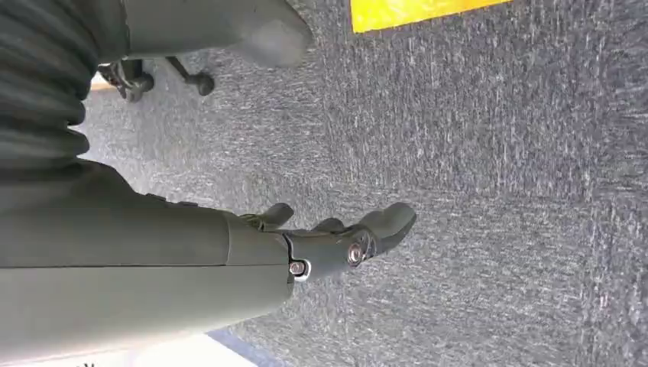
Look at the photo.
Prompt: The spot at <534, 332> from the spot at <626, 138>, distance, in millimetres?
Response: About 379 mm

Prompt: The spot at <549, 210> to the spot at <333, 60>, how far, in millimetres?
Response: About 495 mm

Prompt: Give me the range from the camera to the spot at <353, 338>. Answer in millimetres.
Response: About 935 mm

